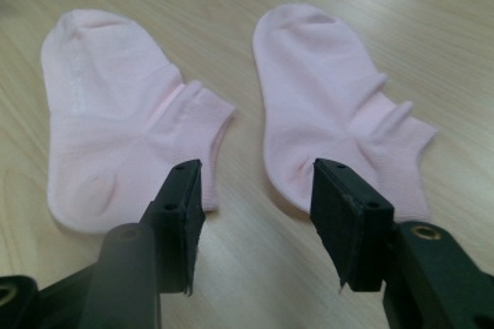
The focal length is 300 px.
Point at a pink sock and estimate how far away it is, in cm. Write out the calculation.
Location: (333, 120)
Opposite edges: (266, 112), (409, 112)
Apparent span = 409 - 266 = 143 px
Real span: about 8.3 cm
Distance = focal length * real span / apparent span = 300 * 8.3 / 143 = 17.4 cm
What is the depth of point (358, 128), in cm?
16.6
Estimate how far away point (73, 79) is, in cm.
18.6
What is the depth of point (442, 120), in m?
0.172
